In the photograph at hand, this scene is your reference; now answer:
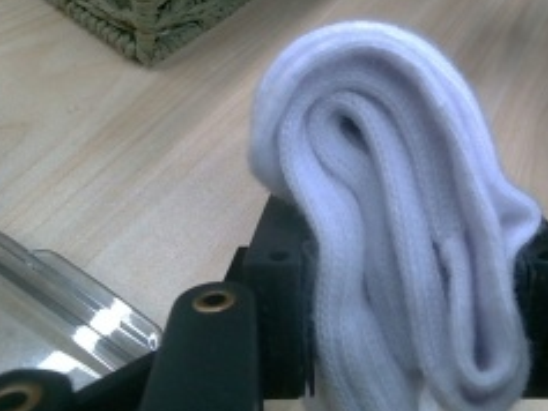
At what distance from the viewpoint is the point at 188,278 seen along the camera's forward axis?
0.16 metres

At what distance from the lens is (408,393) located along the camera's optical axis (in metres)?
0.08

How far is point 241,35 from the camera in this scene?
21.1 centimetres

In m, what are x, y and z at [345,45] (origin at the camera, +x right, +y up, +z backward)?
(0.011, 0.025, -0.076)

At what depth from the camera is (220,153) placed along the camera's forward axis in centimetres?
18.1

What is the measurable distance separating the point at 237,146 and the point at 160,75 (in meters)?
0.04

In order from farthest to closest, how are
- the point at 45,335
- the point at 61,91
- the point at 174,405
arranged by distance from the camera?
1. the point at 61,91
2. the point at 45,335
3. the point at 174,405

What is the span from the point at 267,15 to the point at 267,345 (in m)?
0.18

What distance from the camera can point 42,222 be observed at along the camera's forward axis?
15.6 centimetres

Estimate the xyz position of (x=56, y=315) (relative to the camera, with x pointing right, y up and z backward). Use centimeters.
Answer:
(-5.7, -2.9, -14.3)

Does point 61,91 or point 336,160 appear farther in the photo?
point 61,91

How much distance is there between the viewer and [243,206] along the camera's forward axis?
17.3 cm

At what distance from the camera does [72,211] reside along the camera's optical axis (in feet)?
0.53

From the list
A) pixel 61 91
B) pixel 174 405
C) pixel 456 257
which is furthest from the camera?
pixel 61 91

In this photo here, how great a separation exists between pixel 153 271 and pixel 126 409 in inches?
3.50

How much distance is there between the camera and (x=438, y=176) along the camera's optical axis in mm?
78

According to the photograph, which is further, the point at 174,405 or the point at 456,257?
the point at 456,257

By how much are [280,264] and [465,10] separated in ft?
0.79

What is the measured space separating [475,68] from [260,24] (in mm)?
108

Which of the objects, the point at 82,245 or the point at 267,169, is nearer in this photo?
the point at 267,169

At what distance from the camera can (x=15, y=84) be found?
177 millimetres

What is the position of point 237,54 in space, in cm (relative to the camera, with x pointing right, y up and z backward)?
(-1.5, 6.2, -20.6)

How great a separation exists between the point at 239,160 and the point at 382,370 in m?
0.11
